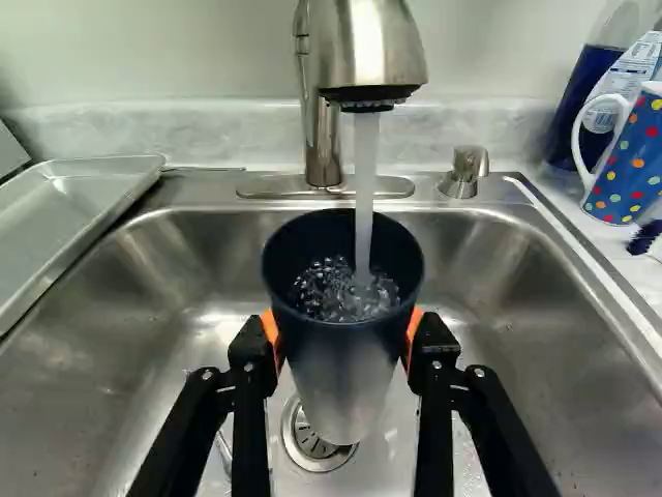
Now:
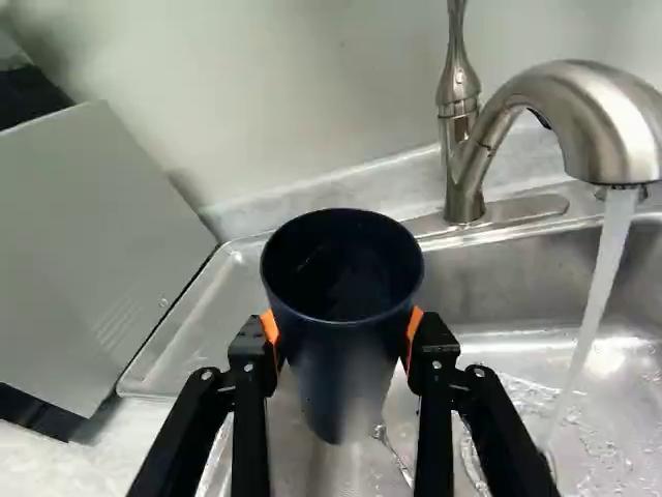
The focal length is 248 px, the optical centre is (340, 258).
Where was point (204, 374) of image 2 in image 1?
on the gripper
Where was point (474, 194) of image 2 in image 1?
[328, 159]
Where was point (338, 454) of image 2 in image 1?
[145, 421]
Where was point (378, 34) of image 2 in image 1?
out of view
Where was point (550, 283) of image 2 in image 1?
hidden
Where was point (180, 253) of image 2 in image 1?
out of view
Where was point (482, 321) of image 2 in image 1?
hidden
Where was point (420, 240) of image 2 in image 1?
[275, 197]
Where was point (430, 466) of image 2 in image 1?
on the gripper
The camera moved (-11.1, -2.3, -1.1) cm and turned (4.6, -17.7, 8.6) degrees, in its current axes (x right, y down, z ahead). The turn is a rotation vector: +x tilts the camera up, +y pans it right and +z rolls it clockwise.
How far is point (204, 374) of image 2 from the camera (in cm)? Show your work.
Same point in image 1: it moves with the camera, so can't triangulate
Depth by eye: about 11.9 cm
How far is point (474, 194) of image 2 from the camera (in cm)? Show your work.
Same point in image 1: (328, 159)
Lens distortion: small
Without the rotation = (328, 159) rotated by (-4.6, 17.7, -8.6) degrees = (392, 177)
Parallax in x = 392 - 474 = -82 px
Pixels from centre = 392 - 340 = 52 px
Depth = (focal length * move right - pixels from centre * move ahead) / parallax = (248 * (-11.1) - 52 * (-1.1)) / (-82) = (-2752.8 - (-57.2)) / (-82) = -2695.6 / (-82) = 32.9 cm
